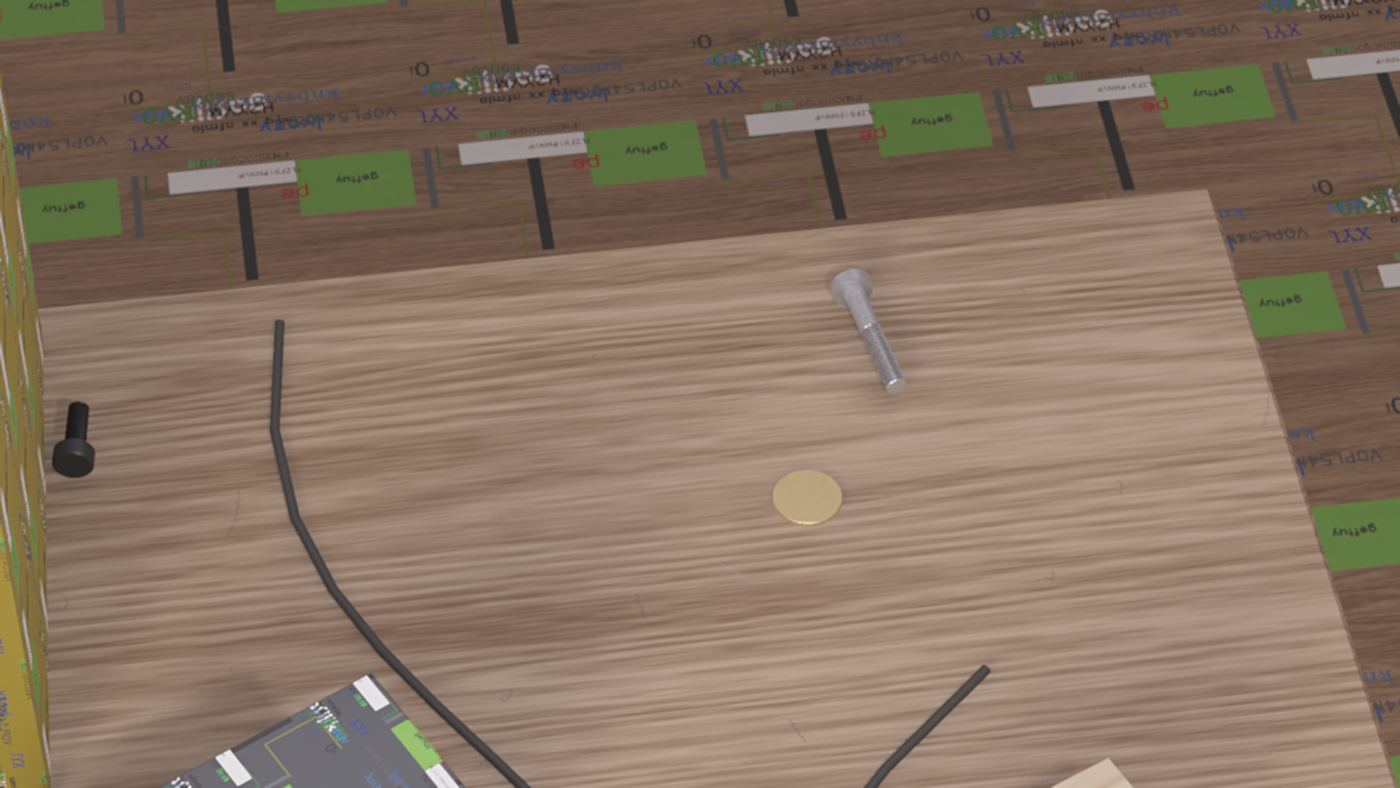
the bolt @ (x=855, y=298) depth value: 1.60 m.
the coin @ (x=807, y=498) camera distance: 1.55 m.
distance camera to the spot at (x=73, y=467): 1.55 m.
